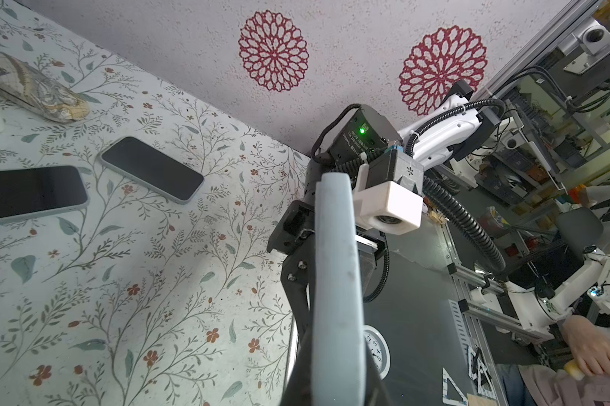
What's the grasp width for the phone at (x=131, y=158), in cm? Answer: 6.9 cm
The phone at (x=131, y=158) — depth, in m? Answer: 0.435 m
